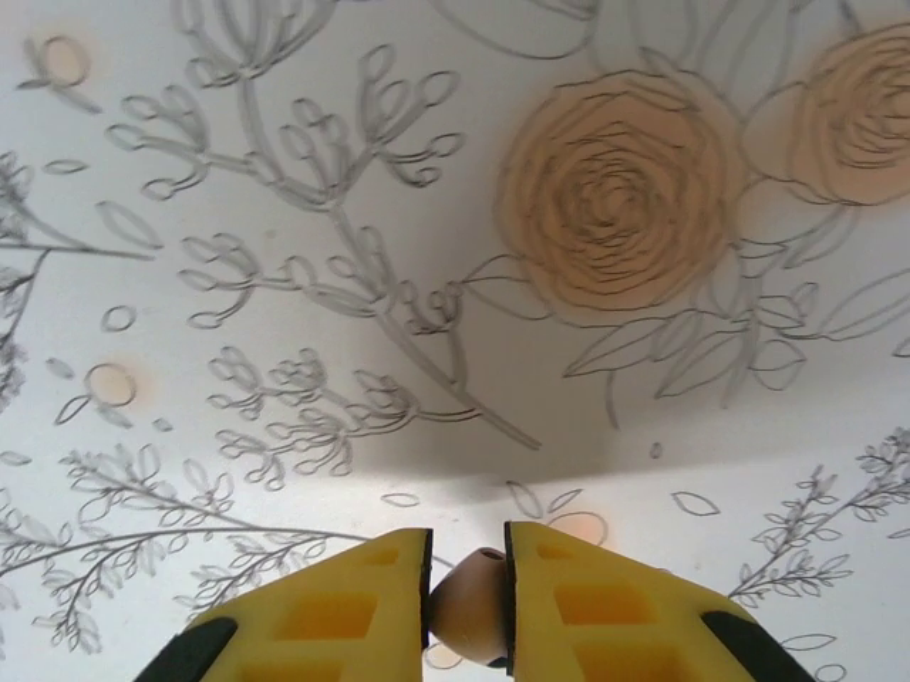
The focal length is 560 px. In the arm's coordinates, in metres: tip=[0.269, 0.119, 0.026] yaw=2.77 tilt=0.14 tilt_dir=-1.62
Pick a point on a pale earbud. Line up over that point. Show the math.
Pale earbud: pixel (464, 611)
Going straight down, the gripper lands at: (466, 552)
Error right in the picture ~ 0.000 m
Error up in the picture ~ -0.006 m
Picture right, in the arm's axes = (cos(yaw), sin(yaw)) = (cos(2.77), sin(2.77)) = (-0.932, 0.363)
Picture up, in the arm's axes = (-sin(yaw), cos(yaw)) = (-0.363, -0.932)
Move = error right * picture right + error up * picture up = 0.000 * (-0.932, 0.363) + (-0.006) * (-0.363, -0.932) = (0.002, 0.006) m
Target = tip + move = (0.269, 0.119) + (0.002, 0.006) = (0.271, 0.125) m
Distance to move = sqrt(0.002**2 + 0.006**2) = 0.006 m
Lined up before moving (within 0.02 m)? 0.006 < 0.02, so yes
